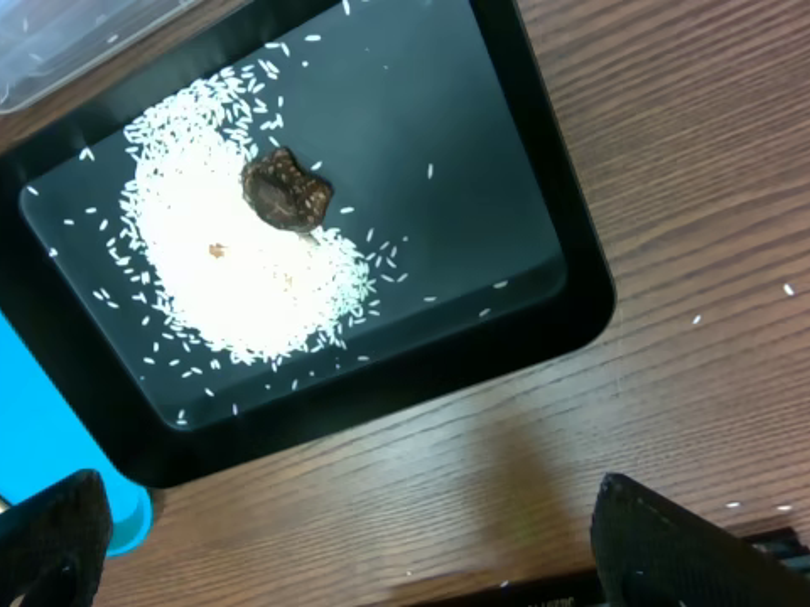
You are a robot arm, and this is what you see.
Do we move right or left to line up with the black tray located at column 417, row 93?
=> Right, as far as I can tell.
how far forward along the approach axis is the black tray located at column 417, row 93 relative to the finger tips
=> 19.1 centimeters.
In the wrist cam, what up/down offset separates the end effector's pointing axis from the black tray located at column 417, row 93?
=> The black tray located at column 417, row 93 is 5.4 centimeters up.
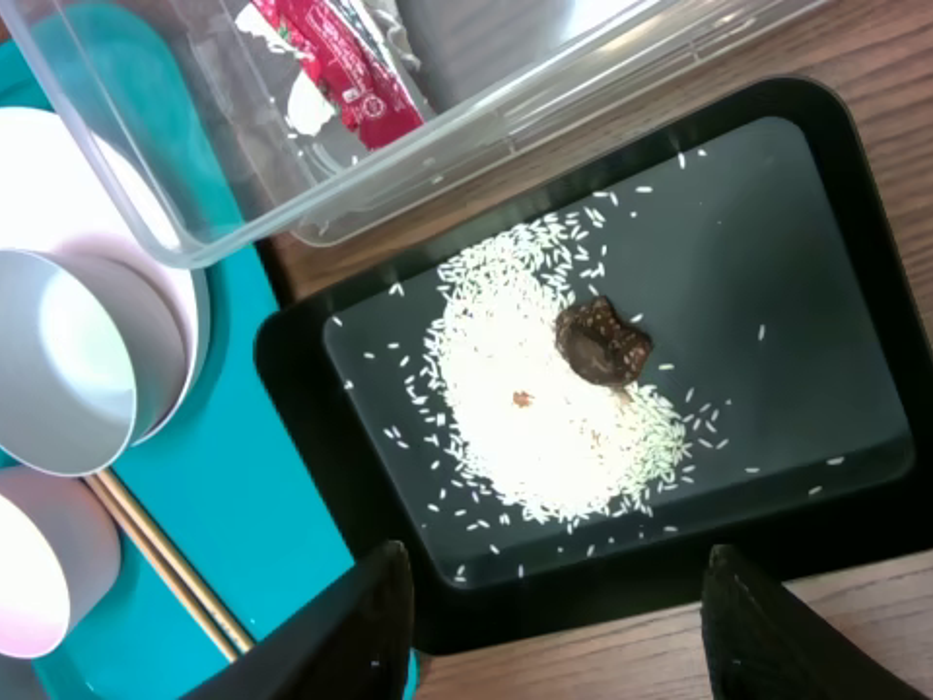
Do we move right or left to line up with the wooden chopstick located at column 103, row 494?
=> Left, as far as I can tell.
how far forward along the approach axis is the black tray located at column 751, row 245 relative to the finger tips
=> 18.7 centimeters.
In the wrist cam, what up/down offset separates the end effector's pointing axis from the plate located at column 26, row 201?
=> The plate located at column 26, row 201 is 0.1 centimeters up.
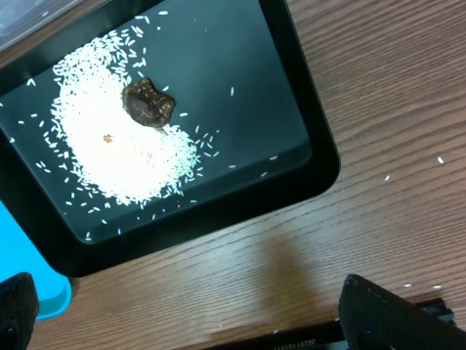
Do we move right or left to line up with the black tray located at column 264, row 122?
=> Right, as far as I can tell.
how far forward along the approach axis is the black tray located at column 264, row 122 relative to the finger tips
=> 18.6 centimeters.
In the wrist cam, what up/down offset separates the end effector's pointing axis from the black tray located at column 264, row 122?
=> The black tray located at column 264, row 122 is 0.1 centimeters up.
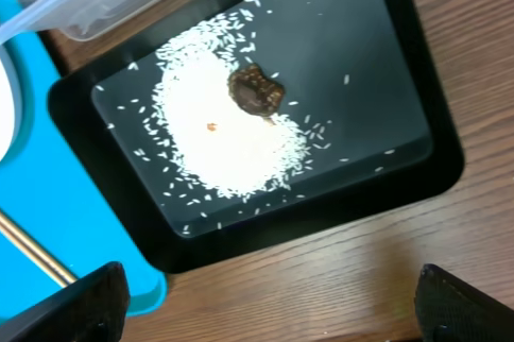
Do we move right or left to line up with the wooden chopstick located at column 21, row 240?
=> Left, as far as I can tell.
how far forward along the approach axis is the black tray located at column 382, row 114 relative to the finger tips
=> 18.2 centimeters.
